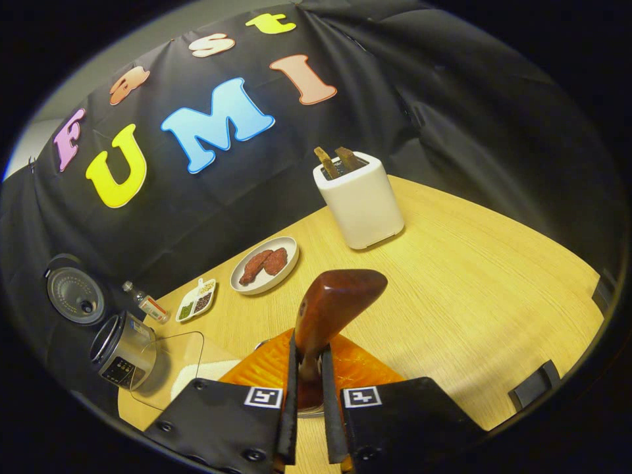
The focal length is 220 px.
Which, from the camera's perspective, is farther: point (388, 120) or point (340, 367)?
point (388, 120)

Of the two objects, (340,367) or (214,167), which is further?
(214,167)

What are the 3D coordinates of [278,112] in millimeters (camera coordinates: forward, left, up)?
(645, 133, 522)

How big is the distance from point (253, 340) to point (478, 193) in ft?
2.79

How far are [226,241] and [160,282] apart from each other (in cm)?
40.9

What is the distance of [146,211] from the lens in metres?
0.63

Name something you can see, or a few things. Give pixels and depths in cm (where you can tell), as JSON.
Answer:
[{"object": "dark wooden spoon", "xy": [336, 304], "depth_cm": 8.1}, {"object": "small bottle", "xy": [147, 305], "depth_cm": 47.4}, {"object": "rice cooker", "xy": [122, 350]}, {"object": "clear container", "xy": [174, 361]}, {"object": "divided dish", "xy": [195, 299], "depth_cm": 53.1}, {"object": "wooden table", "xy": [479, 276], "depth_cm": 22.0}]

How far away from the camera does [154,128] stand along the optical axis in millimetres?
522

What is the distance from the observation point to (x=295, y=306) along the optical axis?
1.167 feet

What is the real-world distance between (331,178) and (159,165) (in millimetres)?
688

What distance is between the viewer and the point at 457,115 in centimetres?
49.3

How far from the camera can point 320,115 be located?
27.00 inches

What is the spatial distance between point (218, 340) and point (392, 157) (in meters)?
0.94

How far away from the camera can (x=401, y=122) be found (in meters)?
0.71

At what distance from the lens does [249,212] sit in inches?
30.03

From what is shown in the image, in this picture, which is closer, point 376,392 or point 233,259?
point 376,392

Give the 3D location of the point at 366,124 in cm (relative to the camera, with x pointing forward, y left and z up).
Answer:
(73.4, -20.9, 52.3)

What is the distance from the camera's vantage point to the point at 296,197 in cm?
78.8
